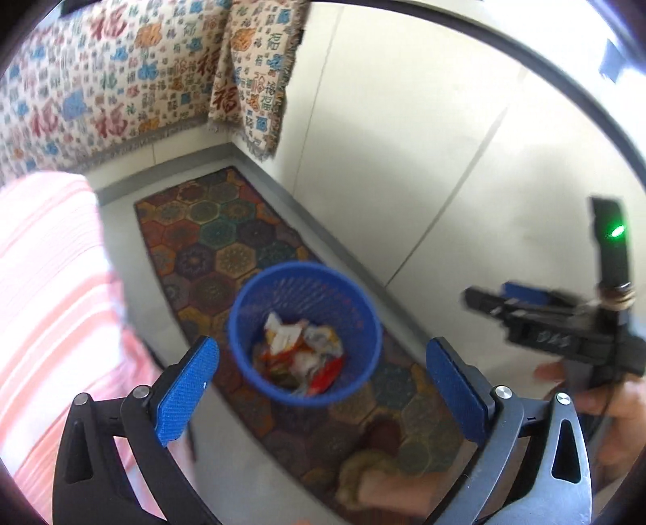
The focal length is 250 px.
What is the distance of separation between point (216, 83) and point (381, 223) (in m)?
0.662

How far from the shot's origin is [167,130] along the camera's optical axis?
602 millimetres

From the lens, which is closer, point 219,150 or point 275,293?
point 275,293

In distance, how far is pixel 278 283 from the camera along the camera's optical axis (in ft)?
1.419

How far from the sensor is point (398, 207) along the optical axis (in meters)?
0.529

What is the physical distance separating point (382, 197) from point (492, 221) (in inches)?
10.77

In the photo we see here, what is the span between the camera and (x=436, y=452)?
1.445 feet

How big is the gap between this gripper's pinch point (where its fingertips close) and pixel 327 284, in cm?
31.2

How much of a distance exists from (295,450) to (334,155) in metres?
0.736

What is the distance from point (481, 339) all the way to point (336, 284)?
329 mm

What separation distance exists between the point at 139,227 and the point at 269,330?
0.613 metres

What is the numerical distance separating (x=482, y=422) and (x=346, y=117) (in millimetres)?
652

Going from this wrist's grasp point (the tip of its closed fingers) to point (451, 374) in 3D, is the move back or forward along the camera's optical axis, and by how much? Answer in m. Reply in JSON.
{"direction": "back", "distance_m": 0.044}

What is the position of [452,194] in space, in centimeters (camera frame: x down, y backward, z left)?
(-13.8, -39.9, -24.3)

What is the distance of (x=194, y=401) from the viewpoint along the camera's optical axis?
0.266 ft

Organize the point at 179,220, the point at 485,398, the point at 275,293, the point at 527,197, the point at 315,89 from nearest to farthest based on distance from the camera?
the point at 485,398, the point at 527,197, the point at 275,293, the point at 315,89, the point at 179,220

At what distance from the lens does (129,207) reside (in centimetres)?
73.2

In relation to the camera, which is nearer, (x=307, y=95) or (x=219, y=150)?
(x=307, y=95)

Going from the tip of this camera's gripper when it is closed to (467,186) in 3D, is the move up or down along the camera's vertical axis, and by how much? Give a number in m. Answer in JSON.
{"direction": "up", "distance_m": 0.180}

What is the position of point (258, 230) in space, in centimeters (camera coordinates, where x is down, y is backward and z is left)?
(-12.2, -76.2, 19.6)

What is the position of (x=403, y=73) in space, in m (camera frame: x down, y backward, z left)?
(-0.394, -0.367, -0.166)

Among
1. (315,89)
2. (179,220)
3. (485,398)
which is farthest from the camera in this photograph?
(179,220)

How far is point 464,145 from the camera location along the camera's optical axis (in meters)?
0.338

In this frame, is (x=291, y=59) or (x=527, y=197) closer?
(x=527, y=197)

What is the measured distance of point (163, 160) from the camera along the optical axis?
2.226 ft

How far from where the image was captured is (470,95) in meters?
0.283

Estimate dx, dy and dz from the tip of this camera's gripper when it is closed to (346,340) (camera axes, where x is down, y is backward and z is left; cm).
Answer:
(10.1, -33.3, -4.9)
